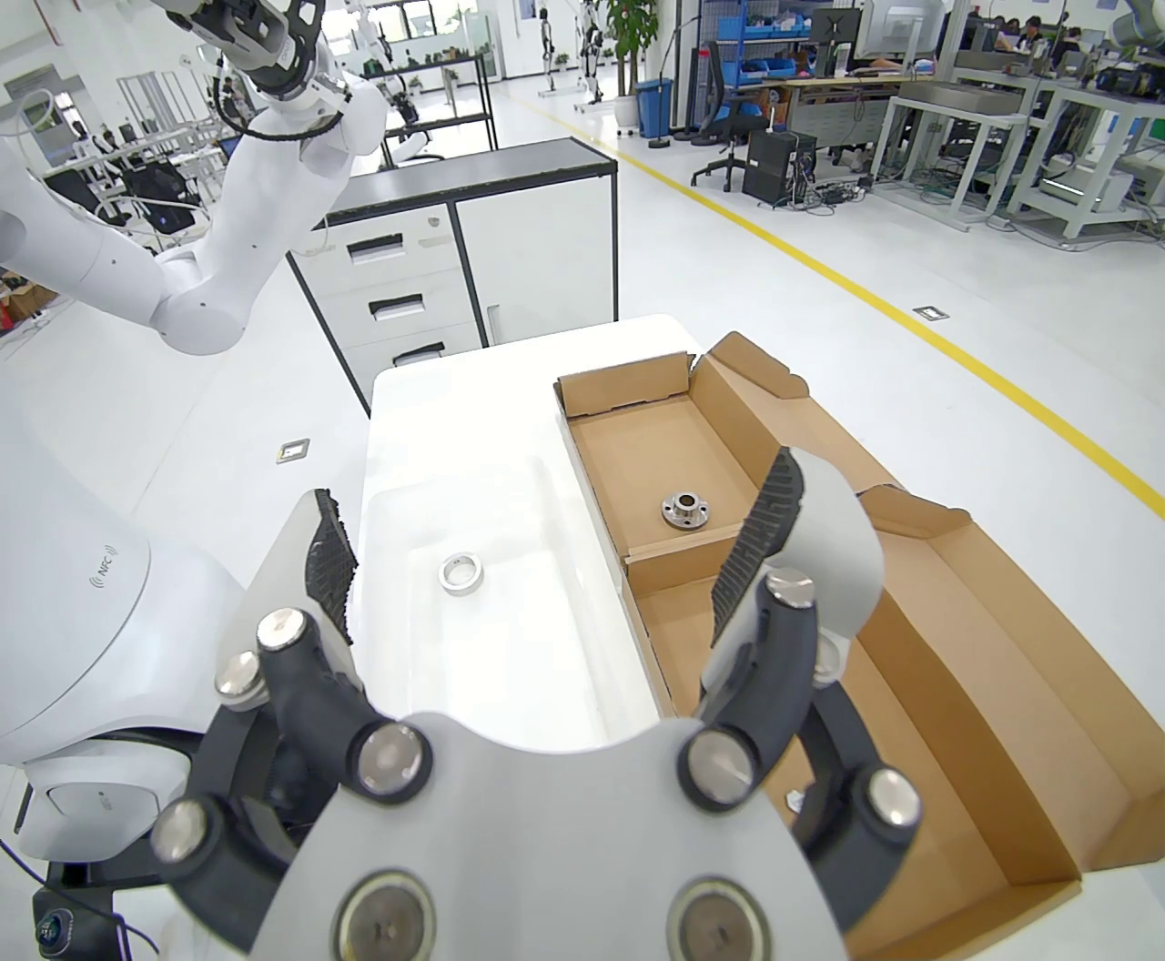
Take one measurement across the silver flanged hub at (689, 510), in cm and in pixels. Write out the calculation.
Physical size: about 5.7 cm
Edges: (662, 510), (709, 510)
Apparent size = 709 - 662 = 47 px
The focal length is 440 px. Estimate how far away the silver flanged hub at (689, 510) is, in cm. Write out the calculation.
Distance = focal length * physical size / apparent size = 440 * 5.7 / 47 = 53.4 cm
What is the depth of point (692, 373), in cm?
68.3
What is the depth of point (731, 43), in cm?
384.8
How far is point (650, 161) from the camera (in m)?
4.13
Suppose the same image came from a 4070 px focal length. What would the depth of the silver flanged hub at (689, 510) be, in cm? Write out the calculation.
Distance = focal length * physical size / apparent size = 4070 * 5.7 / 47 = 493.6 cm
